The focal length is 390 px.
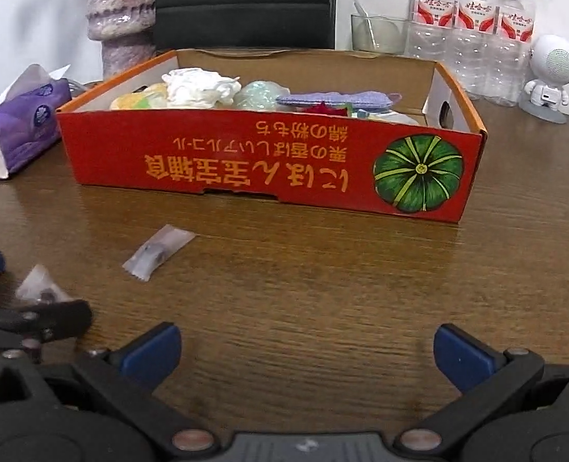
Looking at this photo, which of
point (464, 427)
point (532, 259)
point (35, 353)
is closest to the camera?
point (464, 427)

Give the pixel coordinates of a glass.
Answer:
(377, 34)

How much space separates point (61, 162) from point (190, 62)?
207 millimetres

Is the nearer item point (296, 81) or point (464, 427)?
point (464, 427)

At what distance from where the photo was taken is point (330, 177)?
26.0 cm

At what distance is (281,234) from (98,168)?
6.84 inches

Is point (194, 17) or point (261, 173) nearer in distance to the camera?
point (261, 173)

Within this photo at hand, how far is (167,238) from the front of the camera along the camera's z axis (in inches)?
9.68

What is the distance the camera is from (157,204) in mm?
289

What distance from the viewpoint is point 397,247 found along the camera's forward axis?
9.50 inches

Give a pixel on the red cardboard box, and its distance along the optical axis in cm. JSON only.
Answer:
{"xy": [276, 167], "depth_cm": 26.4}

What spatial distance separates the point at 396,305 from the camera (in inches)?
7.97

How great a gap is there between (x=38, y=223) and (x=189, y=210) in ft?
0.44

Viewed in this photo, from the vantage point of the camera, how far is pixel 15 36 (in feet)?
2.19

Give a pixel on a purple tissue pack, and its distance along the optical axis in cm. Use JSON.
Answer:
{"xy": [10, 135], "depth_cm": 32.9}

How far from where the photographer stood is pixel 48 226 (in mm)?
272

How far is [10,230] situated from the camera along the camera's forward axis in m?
0.27

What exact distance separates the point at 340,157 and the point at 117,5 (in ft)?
1.57

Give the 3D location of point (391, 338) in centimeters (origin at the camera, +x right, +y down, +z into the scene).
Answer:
(5.3, 5.4, 18.4)

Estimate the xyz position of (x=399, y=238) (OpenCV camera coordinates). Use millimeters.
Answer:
(76, 5, 249)
